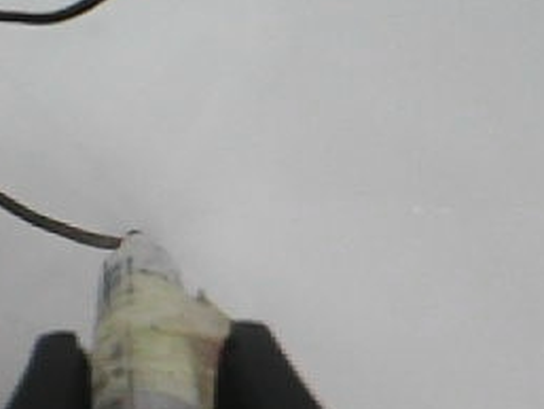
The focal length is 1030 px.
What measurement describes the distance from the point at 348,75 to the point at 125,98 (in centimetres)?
4.6

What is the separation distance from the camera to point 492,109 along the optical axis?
0.181 meters

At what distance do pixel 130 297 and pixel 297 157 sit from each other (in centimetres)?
6.7

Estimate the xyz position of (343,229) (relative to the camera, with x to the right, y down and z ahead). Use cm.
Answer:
(1.3, 0.5, 19.4)

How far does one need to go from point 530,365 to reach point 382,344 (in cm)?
2.5

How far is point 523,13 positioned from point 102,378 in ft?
0.328

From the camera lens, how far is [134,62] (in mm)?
204

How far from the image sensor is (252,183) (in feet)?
0.652

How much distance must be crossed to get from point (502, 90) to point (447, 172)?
17 millimetres

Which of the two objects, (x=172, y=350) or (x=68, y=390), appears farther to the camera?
(x=172, y=350)

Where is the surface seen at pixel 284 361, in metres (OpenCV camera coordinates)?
(0.001, 0.016, 0.107)

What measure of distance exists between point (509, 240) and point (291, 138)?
42mm

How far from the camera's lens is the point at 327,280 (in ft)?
0.645

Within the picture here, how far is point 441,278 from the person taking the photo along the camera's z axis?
0.624 feet

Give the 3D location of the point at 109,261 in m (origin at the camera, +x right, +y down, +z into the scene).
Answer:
(-0.033, 0.012, 0.209)

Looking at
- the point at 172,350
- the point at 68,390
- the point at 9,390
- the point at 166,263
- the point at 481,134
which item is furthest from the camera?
the point at 9,390

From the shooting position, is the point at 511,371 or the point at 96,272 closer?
the point at 511,371

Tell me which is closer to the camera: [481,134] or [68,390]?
[68,390]

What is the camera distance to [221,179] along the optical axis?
0.201m

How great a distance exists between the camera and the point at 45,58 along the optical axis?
0.212 meters

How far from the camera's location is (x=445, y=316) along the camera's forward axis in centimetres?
19.1

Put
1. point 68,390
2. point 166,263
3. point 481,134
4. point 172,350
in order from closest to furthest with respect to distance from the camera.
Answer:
point 68,390 → point 172,350 → point 481,134 → point 166,263

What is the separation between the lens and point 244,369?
0.103 metres
